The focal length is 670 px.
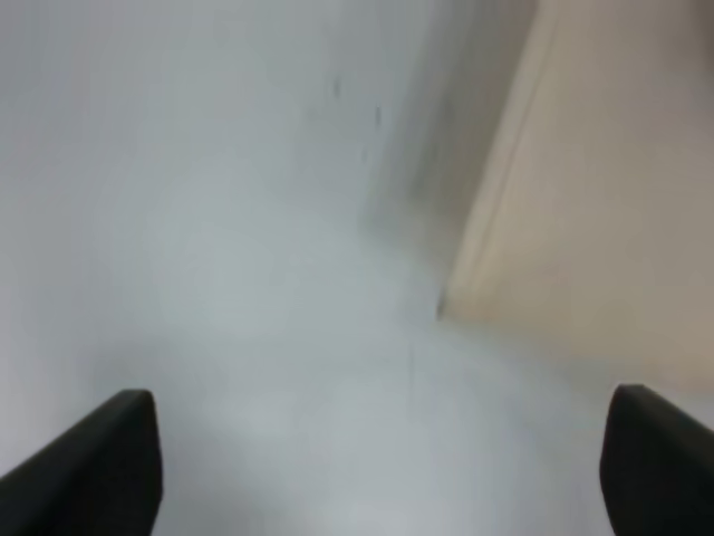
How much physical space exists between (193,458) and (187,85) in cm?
19.7

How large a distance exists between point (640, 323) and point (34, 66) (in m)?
0.321

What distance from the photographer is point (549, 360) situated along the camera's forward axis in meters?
0.352

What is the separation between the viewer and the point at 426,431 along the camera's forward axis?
364 mm

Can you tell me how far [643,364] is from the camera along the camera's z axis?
1.150 ft

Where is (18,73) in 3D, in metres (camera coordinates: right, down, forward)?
(-0.163, -0.094, 0.324)

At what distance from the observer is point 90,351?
1.174 feet

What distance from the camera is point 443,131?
324 millimetres

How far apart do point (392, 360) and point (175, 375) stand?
0.377 ft

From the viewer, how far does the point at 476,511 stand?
0.376 m

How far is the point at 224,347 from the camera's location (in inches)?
13.99

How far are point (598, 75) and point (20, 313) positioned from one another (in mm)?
309

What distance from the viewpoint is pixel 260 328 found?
0.352 m

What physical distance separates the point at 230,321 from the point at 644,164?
218mm

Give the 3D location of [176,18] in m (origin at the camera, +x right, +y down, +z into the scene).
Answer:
(-0.086, -0.117, 0.316)

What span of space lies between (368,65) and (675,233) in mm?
169

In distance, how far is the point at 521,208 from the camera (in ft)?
1.089

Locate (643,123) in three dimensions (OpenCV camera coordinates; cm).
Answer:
(13.1, -7.0, 32.0)
